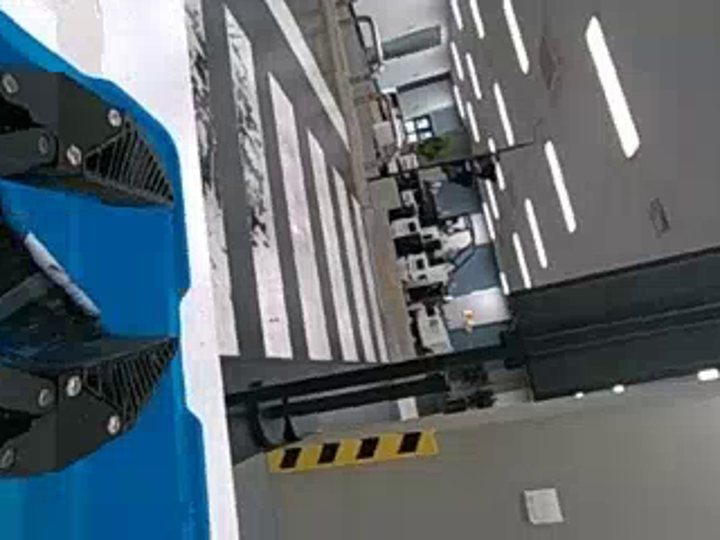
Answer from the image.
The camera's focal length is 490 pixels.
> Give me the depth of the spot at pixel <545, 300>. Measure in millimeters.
approx. 1538 mm
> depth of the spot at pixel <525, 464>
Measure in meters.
approx. 2.05 m
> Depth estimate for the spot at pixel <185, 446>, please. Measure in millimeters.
approx. 295 mm
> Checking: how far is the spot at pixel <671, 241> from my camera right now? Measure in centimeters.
approx. 387 cm
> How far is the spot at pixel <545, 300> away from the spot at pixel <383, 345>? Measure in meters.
approx. 4.85 m
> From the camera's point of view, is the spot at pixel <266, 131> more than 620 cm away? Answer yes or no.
no
